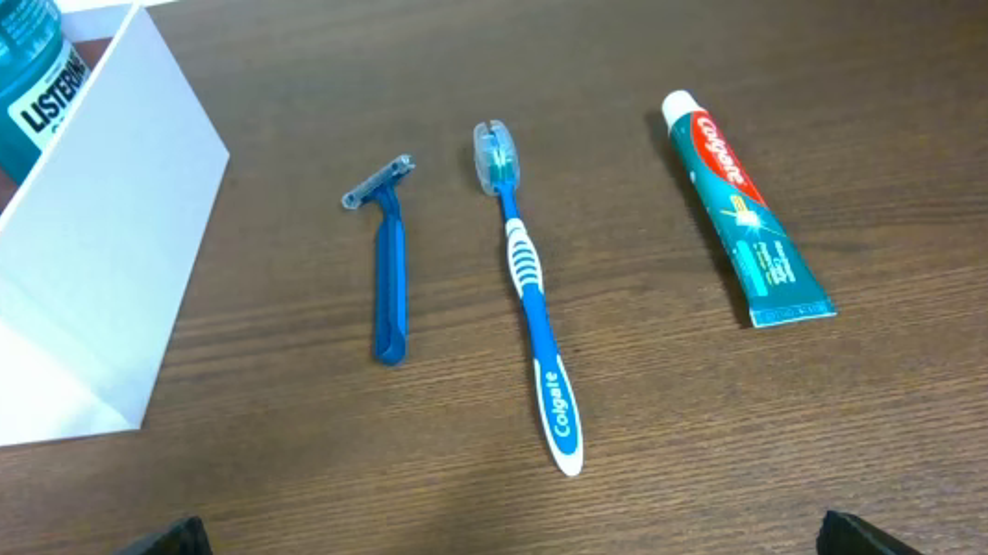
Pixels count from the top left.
Cropping slivers off the image's lower edge, which object is lost sooner, the toothpaste tube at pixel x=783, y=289 or the handle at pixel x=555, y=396?
the handle

Tap the toothpaste tube on its right side, camera view. Does the toothpaste tube end up farther or closer, relative to the handle?
closer

If the handle should be pushed away from the toothpaste tube, do the fingers go on its right or left side in the camera image?
right

